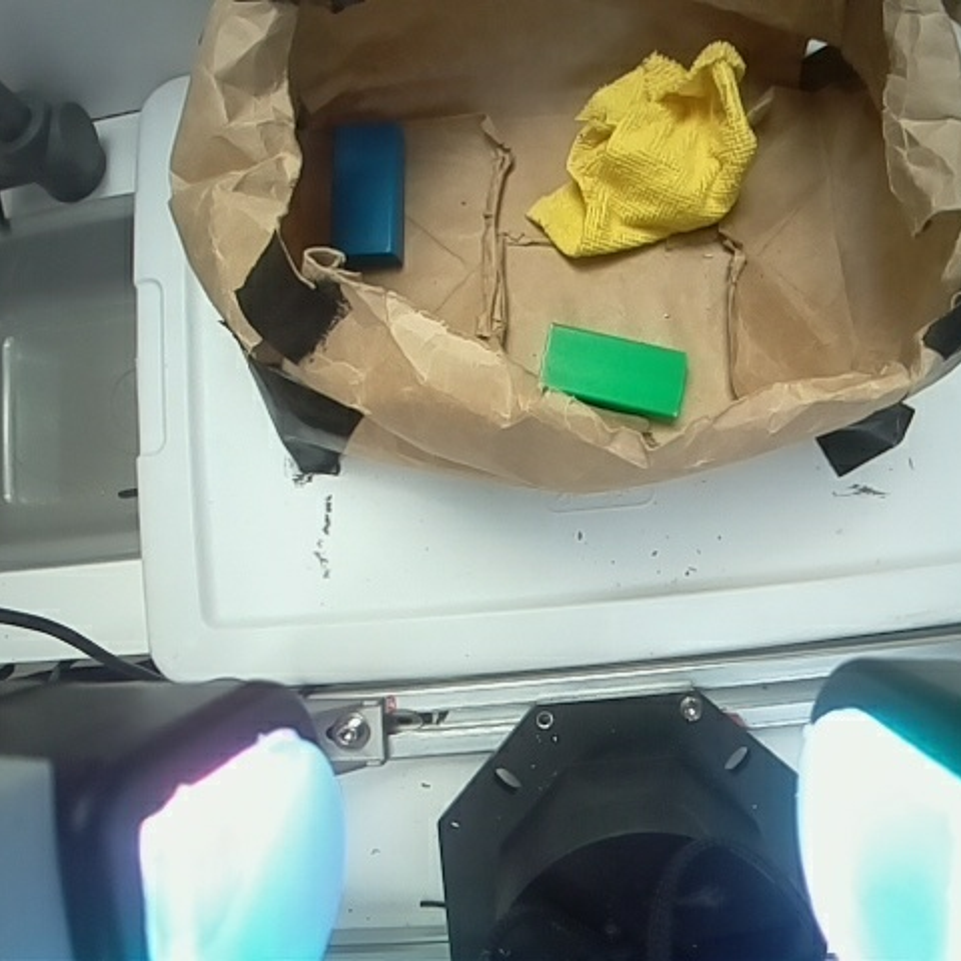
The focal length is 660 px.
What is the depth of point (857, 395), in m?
0.164
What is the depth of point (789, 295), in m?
0.290
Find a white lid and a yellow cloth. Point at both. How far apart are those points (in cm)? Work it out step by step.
White lid: pixel (591, 571), depth ≈ 28.3 cm
Yellow cloth: pixel (663, 149), depth ≈ 26.3 cm
Gap across the image ≈ 17.5 cm
Depth gap = 28.3 - 26.3 = 2.0 cm
Total distance = sqrt(gap across the image^2 + depth gap^2) = sqrt(17.5^2 + 2.0^2) = 17.6 cm
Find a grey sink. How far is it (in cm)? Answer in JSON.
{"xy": [31, 381], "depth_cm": 37.7}
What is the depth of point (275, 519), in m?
0.288
